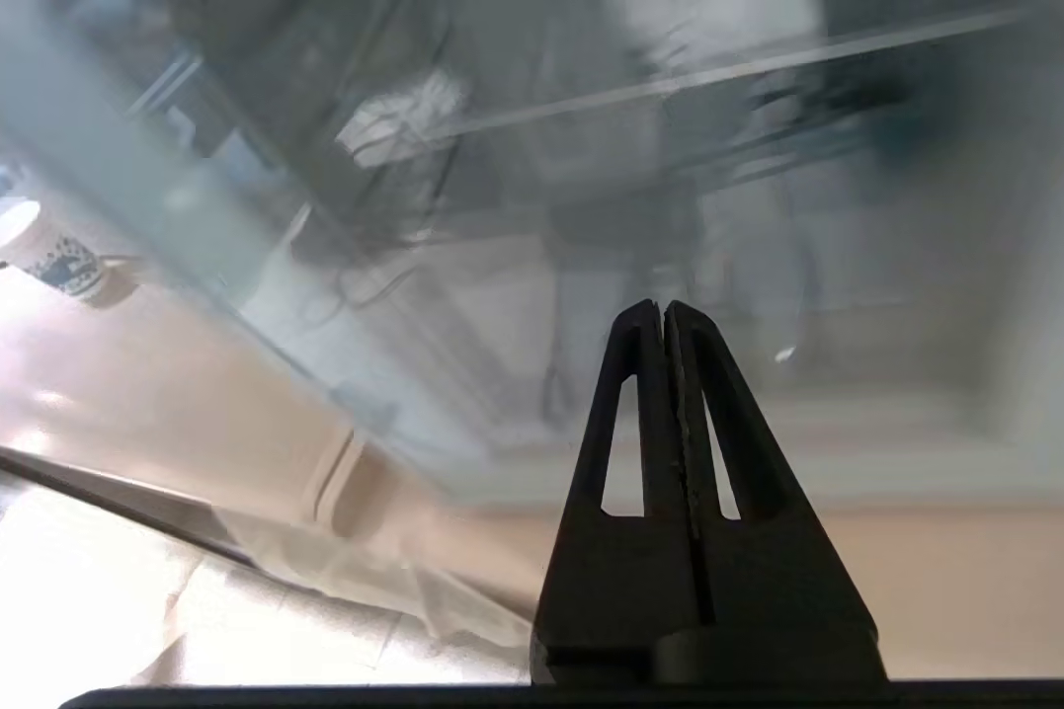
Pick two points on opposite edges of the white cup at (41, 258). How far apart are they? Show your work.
Actual size ≈ 6.8 cm
Edge pixels: (33, 276), (58, 226)
Apparent size = √((58 − 33)² + (276 − 226)²) = 56 px
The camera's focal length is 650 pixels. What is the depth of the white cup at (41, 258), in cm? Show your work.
Distance from the camera = focal length × actual size ÷ apparent size = 650 × 6.8 ÷ 56 = 78.9 cm
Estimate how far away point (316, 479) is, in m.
0.471
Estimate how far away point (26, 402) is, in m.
0.698
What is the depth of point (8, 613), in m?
1.770
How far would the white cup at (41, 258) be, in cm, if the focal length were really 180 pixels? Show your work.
Distance from the camera = focal length × actual size ÷ apparent size = 180 × 6.8 ÷ 56 = 21.9 cm
